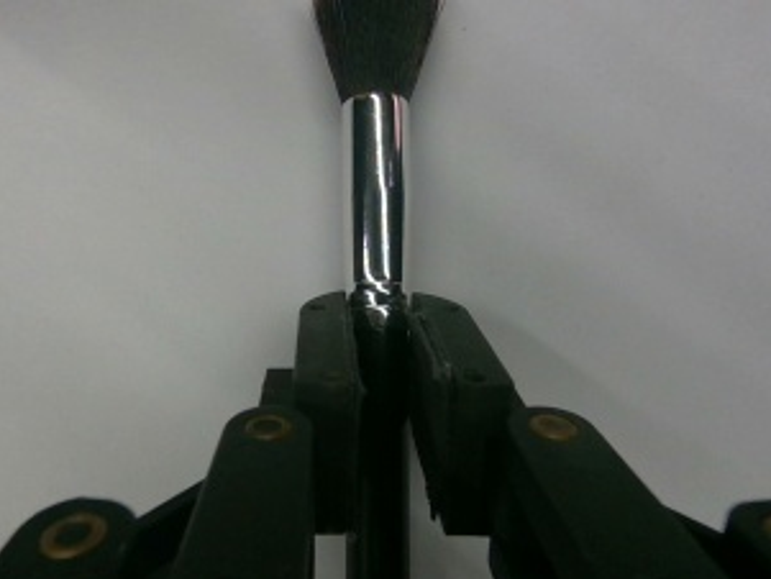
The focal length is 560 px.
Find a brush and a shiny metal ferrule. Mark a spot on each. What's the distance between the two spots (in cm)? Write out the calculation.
Brush: at (375, 32), depth ≈ 8.8 cm
Shiny metal ferrule: at (372, 111), depth ≈ 9.0 cm
Gap across the image ≈ 1.2 cm
Depth gap = 9.0 - 8.8 = 0.2 cm
Total distance = √(gap across the image² + depth gap²) = √(1.2² + 0.2²) = 1.2 cm
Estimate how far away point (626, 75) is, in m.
0.12
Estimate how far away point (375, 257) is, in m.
0.09
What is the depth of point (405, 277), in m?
0.09
